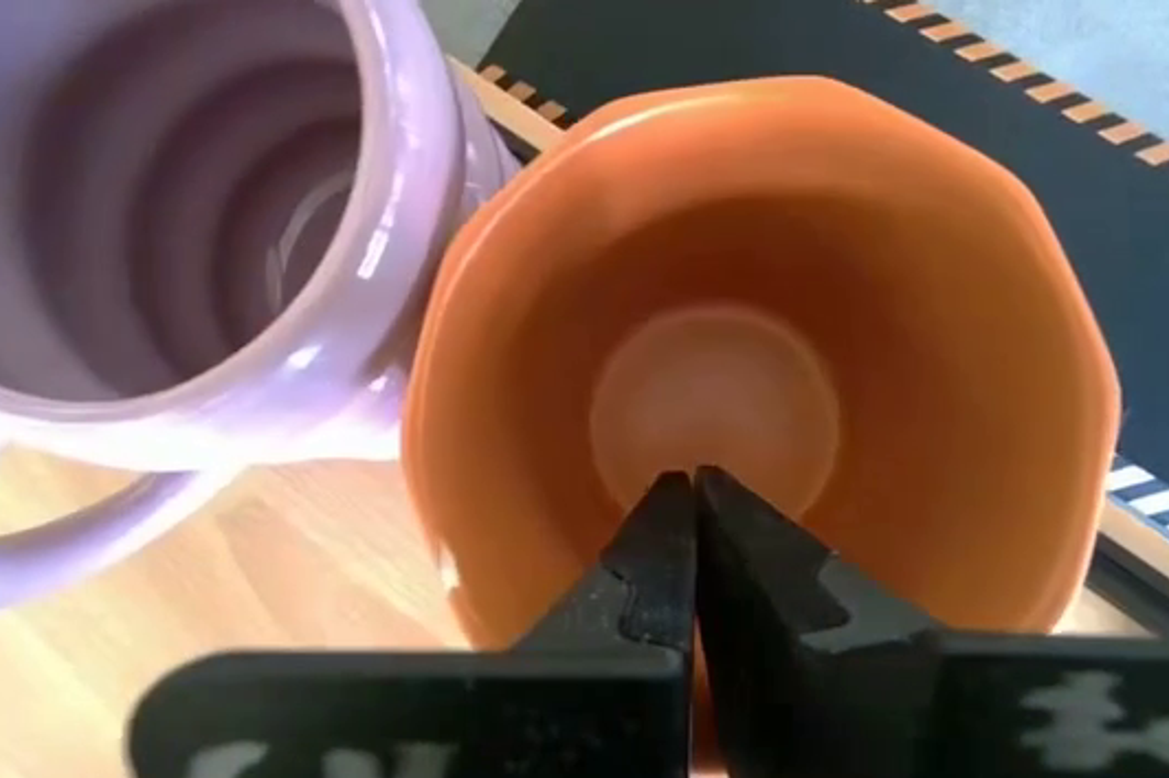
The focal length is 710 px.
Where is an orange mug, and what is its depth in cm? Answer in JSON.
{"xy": [756, 350], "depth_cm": 14.6}
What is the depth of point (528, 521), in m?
0.116
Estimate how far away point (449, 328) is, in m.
0.094
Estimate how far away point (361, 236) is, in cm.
9.6
